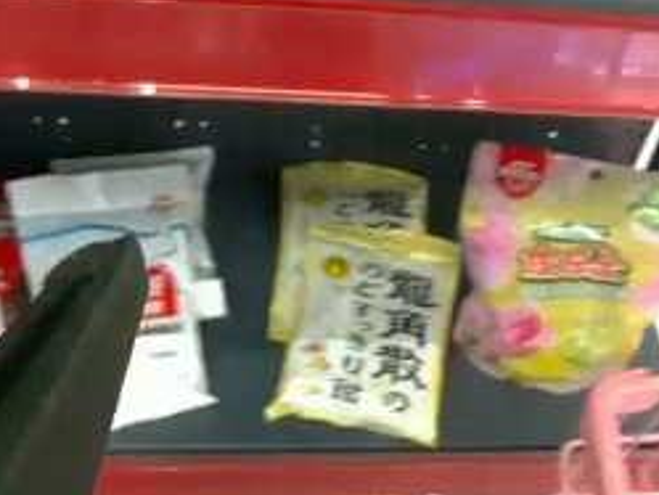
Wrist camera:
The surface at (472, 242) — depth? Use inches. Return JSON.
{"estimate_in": 24.8}
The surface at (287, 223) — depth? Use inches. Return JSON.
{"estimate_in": 30.1}
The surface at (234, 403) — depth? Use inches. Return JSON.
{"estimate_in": 26.7}
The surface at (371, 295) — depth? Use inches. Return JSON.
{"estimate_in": 28.2}
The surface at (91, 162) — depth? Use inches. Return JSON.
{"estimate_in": 31.7}
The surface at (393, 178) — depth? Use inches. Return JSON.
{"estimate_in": 31.6}
